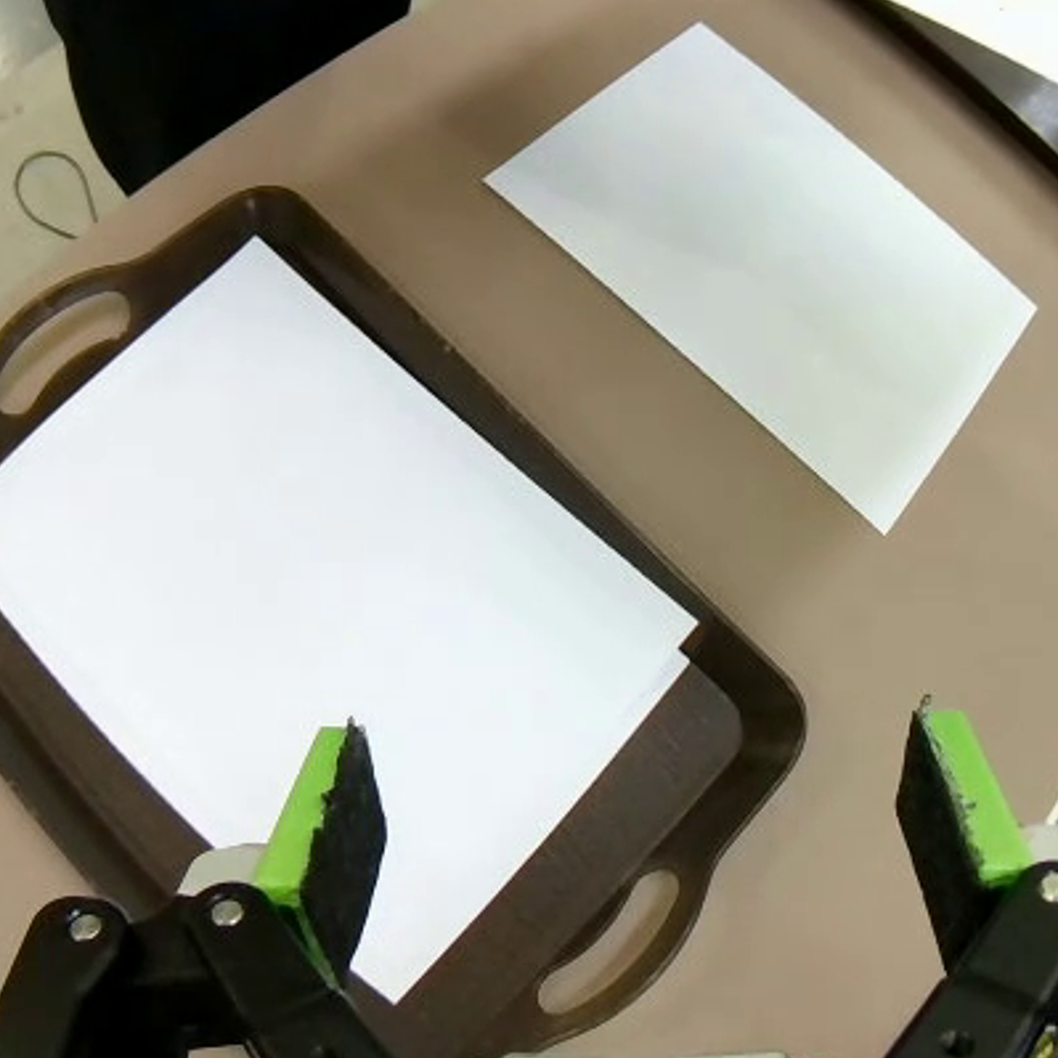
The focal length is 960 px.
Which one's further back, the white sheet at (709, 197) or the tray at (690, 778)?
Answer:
the white sheet
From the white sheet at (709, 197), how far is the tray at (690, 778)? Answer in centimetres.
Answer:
32.8 cm
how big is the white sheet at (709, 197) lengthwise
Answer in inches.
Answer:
11.6 in
